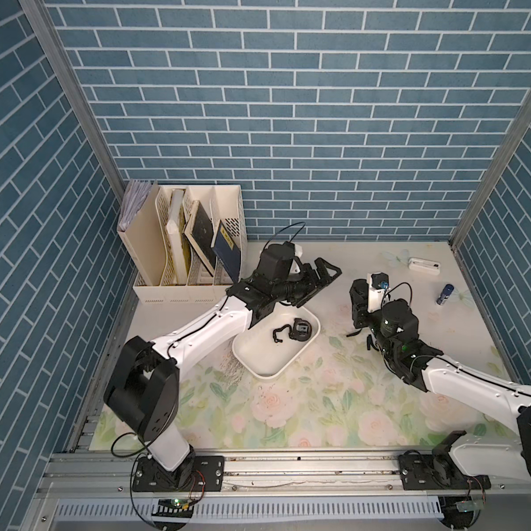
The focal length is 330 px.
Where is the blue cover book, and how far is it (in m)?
(228, 254), 1.051 m
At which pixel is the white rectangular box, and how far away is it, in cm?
(433, 267), 113.9 cm
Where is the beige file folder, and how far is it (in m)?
(139, 226), 0.878 m
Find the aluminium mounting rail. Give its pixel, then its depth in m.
(263, 493), 0.731 m
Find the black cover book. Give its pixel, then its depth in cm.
(198, 231), 101.3 cm
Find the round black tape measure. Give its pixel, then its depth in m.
(301, 329), 0.957 m
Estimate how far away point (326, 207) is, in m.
1.154
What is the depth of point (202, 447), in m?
0.794
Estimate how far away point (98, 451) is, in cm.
79.2
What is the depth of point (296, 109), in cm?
89.3
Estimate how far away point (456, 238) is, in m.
1.242
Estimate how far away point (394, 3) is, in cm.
71.5
